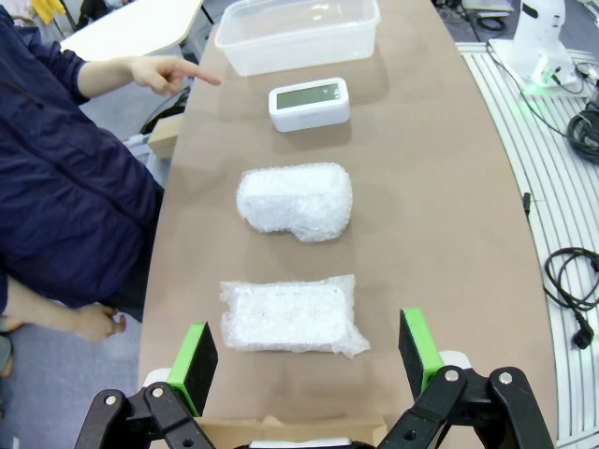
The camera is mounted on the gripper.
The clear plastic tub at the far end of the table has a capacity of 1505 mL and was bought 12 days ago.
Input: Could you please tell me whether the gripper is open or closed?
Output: It is open.
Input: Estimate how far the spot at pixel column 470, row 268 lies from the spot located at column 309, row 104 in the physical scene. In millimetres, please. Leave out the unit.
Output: 362
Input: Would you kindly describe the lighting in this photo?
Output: Bright indoor lighting.
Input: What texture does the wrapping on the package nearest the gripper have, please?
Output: Bumpy, like bubble wrap.
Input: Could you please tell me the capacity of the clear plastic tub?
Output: The clear plastic tub has a capacity of 1505 mL.
